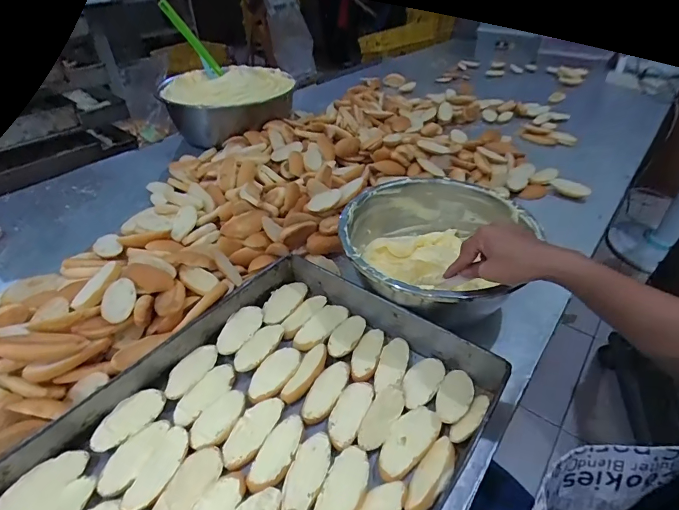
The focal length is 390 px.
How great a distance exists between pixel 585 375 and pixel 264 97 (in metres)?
1.28

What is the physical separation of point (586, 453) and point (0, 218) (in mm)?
1056

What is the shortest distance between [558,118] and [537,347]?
3.375 feet

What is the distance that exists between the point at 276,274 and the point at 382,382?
0.771 ft

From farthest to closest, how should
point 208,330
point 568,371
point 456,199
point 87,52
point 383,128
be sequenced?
point 87,52, point 568,371, point 383,128, point 456,199, point 208,330

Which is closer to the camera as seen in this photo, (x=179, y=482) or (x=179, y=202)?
(x=179, y=482)

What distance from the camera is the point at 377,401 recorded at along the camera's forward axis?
1.557 feet

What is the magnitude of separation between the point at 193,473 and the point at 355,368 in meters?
0.22

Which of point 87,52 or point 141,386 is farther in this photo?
point 87,52

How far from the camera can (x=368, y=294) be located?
0.55 meters

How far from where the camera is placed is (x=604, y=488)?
0.19 metres

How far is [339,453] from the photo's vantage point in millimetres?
436

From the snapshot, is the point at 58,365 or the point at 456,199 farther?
the point at 456,199

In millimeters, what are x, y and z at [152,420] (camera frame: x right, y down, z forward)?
(-221, 195, 464)

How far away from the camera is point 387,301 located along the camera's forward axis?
53.9 centimetres

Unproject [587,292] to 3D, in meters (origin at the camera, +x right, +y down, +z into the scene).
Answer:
(0.241, 0.036, 0.382)

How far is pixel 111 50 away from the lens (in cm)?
207.8

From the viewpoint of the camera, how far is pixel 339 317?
0.58 m

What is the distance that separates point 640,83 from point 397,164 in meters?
1.38

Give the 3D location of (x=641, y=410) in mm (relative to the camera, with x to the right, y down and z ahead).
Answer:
(941, 483, 1225)

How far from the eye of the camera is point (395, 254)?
2.290 feet

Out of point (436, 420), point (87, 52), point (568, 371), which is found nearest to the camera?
point (436, 420)

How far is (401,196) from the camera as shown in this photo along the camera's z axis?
70.0cm
